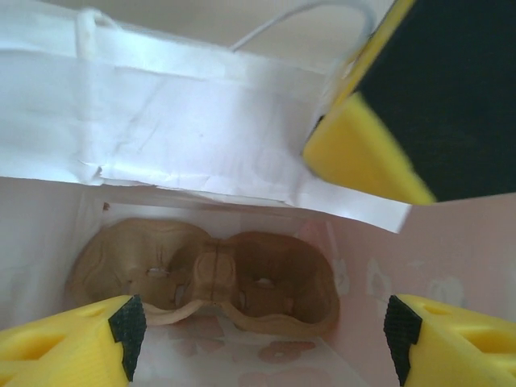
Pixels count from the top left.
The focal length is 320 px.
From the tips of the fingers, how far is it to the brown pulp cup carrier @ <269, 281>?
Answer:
0.243 meters
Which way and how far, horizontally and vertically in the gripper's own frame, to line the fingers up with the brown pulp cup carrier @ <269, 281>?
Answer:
0.009 meters right, 0.154 meters down
